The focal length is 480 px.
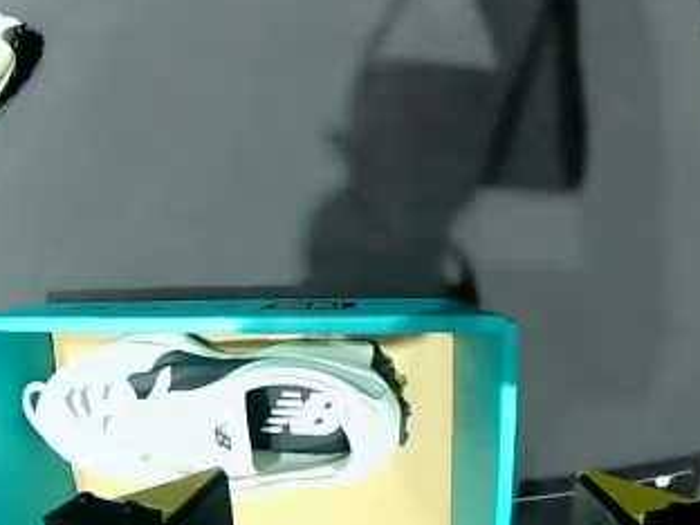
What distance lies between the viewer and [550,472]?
14.04 inches

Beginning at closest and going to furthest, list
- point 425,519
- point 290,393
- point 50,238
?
point 290,393, point 425,519, point 50,238

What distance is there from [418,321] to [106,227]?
297 millimetres

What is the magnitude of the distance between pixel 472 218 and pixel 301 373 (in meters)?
0.182

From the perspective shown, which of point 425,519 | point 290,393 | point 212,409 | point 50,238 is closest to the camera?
point 212,409

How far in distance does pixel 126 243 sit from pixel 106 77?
0.529 ft

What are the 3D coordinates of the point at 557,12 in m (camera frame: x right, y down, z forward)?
(0.178, -0.235, 0.362)

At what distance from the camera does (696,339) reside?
352 millimetres

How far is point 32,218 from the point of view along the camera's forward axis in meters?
0.382

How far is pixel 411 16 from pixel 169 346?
12.80 inches

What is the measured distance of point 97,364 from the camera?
1.027 ft

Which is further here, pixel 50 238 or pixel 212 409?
pixel 50 238

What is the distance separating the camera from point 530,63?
36.2 centimetres

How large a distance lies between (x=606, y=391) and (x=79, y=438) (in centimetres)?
42.6

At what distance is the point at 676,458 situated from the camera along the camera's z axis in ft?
1.150

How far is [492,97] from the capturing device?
0.363 meters

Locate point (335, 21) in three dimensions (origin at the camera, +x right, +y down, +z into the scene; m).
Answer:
(-0.019, -0.206, 0.371)

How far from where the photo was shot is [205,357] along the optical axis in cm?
31.8

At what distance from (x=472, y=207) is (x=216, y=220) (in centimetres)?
20.3

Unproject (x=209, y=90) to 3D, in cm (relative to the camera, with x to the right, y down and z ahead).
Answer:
(-12.2, -14.6, 37.5)

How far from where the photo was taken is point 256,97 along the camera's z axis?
0.373m

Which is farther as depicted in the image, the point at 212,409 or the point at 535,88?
the point at 535,88

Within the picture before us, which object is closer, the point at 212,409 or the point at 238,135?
the point at 212,409
